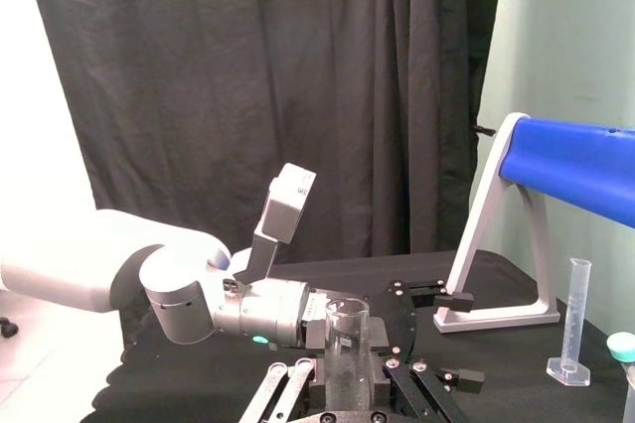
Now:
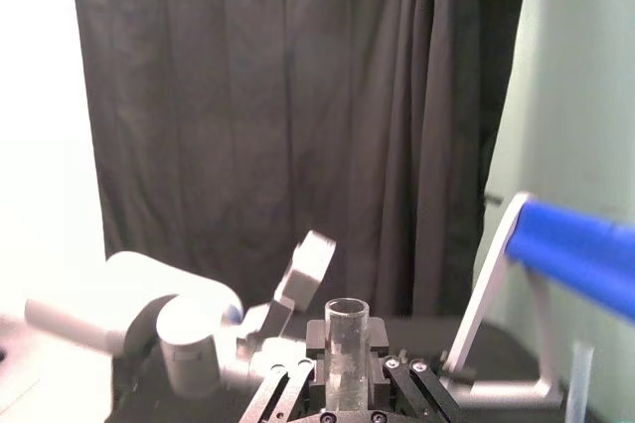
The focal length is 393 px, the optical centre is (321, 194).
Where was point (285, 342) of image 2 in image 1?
[274, 283]
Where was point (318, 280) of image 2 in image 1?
[298, 209]
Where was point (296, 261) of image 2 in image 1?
[273, 191]
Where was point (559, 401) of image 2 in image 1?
[558, 316]
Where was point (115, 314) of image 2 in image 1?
[97, 270]
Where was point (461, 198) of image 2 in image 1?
[452, 130]
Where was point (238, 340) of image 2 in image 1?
[226, 281]
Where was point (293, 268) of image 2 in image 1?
[270, 198]
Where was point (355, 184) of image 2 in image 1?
[343, 127]
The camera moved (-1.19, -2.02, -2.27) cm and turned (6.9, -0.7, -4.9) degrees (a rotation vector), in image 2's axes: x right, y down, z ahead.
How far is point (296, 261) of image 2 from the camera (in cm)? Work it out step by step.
In image 1: (273, 191)
Lens distortion: small
Corrected for the turn = (273, 191) rotated by (-6.9, 0.7, 4.9) degrees = (276, 235)
Disparity in y = 235 - 261 = -26 px
Pixels from centre = 235 - 194 = 41 px
Depth = (focal length · move down - pixels from centre · move ahead) / disparity = (393 · (-2.02) - 41 · (-2.27)) / (-26) = (-793.86 - (-93.07)) / (-26) = -700.79 / (-26) = 27.0 cm
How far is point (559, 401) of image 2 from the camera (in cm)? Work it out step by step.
In image 1: (558, 316)
Lens distortion: small
Corrected for the turn = (558, 316) rotated by (-6.9, 0.7, 4.9) degrees = (563, 393)
Disparity in y = 393 - 401 = -8 px, too small to triangulate
Depth by eye ≈ 50.6 cm
